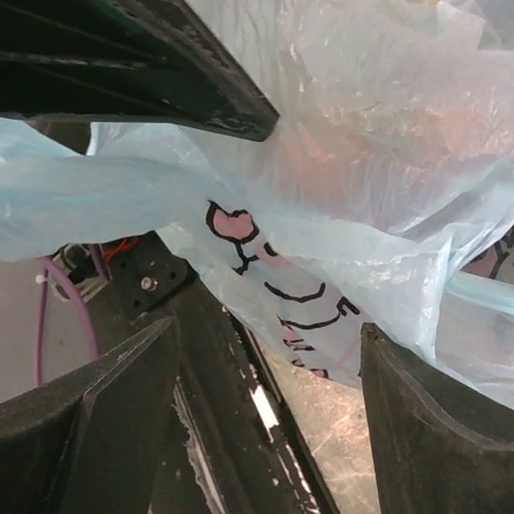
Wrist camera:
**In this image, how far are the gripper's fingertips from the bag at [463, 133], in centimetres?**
about 7.7 cm

